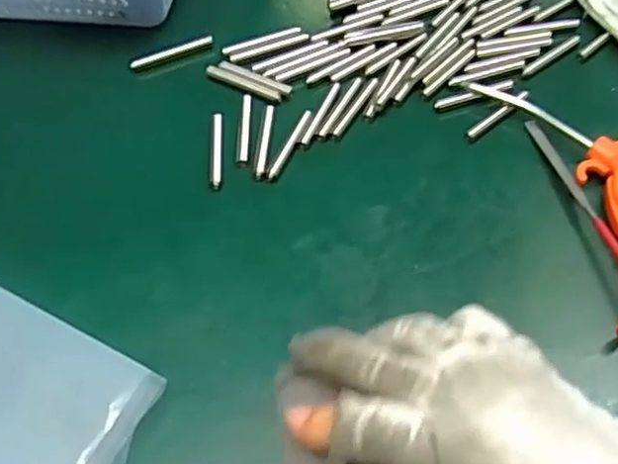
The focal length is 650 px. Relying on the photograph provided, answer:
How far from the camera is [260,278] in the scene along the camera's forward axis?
15.21 inches

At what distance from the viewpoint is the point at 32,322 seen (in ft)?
1.25

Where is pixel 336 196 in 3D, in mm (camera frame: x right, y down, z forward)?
(19, -22, 411)

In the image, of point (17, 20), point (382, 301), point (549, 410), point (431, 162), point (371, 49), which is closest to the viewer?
point (549, 410)

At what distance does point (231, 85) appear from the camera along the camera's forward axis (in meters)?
0.47

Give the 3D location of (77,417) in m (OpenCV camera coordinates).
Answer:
(-0.110, 0.091, 0.343)

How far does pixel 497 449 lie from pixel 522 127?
10.97 inches

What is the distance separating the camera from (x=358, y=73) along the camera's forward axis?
467 millimetres

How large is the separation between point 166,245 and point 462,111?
213 millimetres

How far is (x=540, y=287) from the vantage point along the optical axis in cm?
36.2

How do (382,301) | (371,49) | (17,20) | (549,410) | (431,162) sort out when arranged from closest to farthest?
1. (549,410)
2. (382,301)
3. (431,162)
4. (371,49)
5. (17,20)

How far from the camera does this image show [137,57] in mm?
504

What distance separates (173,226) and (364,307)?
0.426ft

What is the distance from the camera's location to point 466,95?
17.34 inches

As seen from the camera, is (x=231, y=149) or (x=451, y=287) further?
(x=231, y=149)

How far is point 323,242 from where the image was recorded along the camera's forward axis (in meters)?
0.39

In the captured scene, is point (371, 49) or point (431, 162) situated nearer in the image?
point (431, 162)

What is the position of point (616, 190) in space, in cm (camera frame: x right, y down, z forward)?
(18.4, -2.6, 36.4)

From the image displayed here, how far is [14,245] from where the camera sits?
0.41 meters

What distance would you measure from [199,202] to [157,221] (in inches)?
1.04

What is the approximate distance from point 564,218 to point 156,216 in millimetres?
249

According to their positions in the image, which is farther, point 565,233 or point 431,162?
point 431,162

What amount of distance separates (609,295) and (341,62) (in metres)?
0.25
